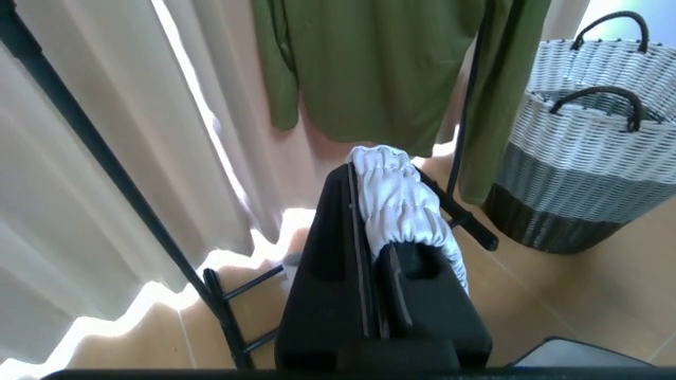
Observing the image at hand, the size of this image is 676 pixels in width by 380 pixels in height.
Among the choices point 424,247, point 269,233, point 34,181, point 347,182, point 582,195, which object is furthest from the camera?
point 269,233

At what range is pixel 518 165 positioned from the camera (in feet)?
2.712

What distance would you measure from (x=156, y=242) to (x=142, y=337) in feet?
0.945

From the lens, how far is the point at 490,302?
0.871m

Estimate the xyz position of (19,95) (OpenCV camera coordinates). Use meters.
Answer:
(-0.487, -0.144, 0.518)

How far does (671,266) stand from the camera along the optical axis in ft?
2.948

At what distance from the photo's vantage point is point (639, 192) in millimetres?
724

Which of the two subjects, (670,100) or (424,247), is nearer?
(424,247)

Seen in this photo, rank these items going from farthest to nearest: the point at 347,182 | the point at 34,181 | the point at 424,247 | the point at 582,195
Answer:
the point at 582,195, the point at 34,181, the point at 347,182, the point at 424,247

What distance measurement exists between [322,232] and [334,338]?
0.106 ft

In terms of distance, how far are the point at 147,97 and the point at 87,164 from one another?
0.543 ft

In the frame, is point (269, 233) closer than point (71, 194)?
No

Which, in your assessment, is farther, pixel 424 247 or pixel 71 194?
pixel 71 194

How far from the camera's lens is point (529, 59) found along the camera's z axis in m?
0.505

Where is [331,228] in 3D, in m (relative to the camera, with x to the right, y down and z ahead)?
(-0.002, 0.011, 0.097)

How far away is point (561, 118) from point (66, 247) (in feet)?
3.461

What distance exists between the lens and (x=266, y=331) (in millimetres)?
891

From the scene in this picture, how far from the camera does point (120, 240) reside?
80.6 cm

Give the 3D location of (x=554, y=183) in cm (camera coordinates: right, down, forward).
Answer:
(49.6, -1.5, 78.8)

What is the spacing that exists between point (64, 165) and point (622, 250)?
1.339m

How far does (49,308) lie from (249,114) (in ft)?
2.199

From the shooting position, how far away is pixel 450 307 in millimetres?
75

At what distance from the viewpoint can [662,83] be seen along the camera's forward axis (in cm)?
80.6
